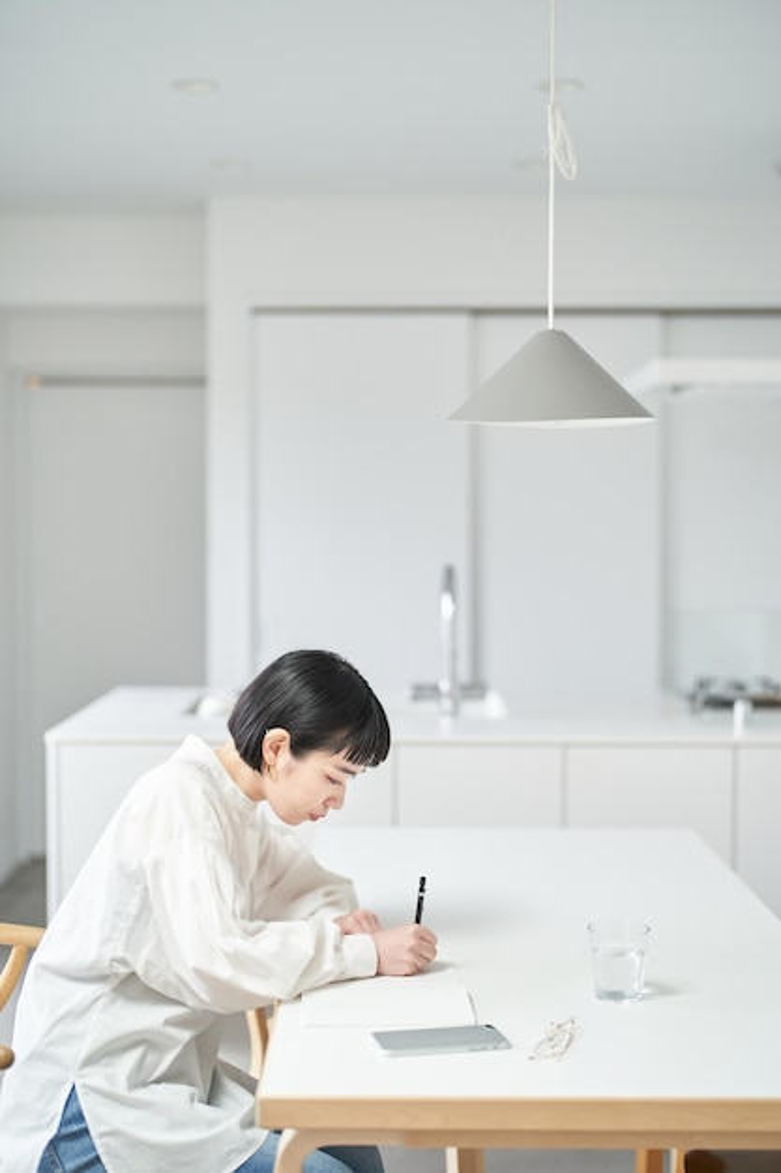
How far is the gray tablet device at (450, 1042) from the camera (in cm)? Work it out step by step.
Edges: (376, 1045), (505, 1036)
Actual size ~ 14.8 cm
Size in the image = sqrt((505 - 376)**2 + (1045 - 1036)**2) = 129 px
Focal length ~ 1510 px
Depth = focal length * actual size / size in the image = 1510 * 14.8 / 129 = 173.2 cm
